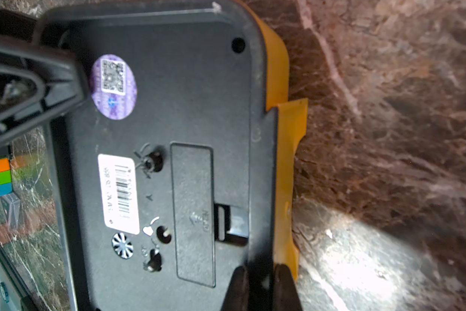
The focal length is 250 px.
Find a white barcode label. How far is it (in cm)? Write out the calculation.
Location: (118, 193)
Opposite edges: (116, 156), (121, 231)
Size in the image = √((121 - 116)² + (231 - 156)²) = 75 px
Real size ≈ 3.4 cm
Distance from the camera = focal length · real size / size in the image = 250 · 3.4 / 75 = 11.3 cm
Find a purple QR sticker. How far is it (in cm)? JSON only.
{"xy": [113, 85], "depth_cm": 10.9}
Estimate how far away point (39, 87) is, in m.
0.108
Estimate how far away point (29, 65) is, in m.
0.107
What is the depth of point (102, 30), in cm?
10.5
